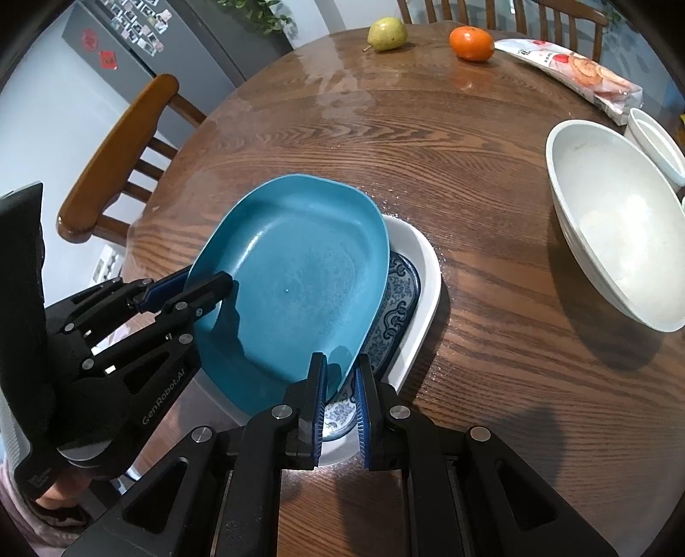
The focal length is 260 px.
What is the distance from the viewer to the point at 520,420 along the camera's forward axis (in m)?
0.110

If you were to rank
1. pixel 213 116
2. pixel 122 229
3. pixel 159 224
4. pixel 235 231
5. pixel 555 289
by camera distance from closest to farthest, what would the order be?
pixel 555 289 < pixel 235 231 < pixel 159 224 < pixel 122 229 < pixel 213 116

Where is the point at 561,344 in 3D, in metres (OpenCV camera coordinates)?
(0.131, 0.030, 0.113)

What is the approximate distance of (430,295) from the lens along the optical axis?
4.88 inches

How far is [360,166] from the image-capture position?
0.199 m

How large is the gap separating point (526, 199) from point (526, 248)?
0.041 metres

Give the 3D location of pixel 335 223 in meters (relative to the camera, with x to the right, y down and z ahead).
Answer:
(-0.003, -0.042, 0.154)

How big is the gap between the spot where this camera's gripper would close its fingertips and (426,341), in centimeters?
5.0

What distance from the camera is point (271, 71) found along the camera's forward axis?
355 mm

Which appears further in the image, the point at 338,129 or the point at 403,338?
the point at 338,129

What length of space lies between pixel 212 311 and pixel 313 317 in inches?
2.76

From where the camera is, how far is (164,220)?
0.918ft

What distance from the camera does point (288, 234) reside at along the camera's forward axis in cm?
16.5

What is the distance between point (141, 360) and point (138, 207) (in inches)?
56.88

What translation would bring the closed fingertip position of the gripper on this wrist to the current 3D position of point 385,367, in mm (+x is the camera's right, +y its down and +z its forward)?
(22, 1, 1)

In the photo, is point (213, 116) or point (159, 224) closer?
point (159, 224)

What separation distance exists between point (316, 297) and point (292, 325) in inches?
0.85

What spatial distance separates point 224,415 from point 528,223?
0.832 feet

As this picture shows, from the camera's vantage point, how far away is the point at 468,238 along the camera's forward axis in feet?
0.501

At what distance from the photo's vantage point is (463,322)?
0.455 feet

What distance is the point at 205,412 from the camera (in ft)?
0.563

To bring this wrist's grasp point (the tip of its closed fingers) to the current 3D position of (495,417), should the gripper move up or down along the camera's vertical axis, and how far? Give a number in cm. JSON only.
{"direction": "down", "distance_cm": 3.2}

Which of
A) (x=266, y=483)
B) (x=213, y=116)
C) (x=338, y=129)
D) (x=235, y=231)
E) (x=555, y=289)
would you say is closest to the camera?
(x=266, y=483)

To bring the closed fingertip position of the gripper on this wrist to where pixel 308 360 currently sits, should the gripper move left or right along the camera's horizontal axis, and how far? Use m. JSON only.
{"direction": "left", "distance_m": 0.019}

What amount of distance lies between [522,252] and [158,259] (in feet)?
1.147

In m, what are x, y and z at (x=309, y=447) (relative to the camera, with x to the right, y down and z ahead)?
(-0.009, 0.045, 0.067)

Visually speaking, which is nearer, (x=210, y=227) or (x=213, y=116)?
(x=210, y=227)
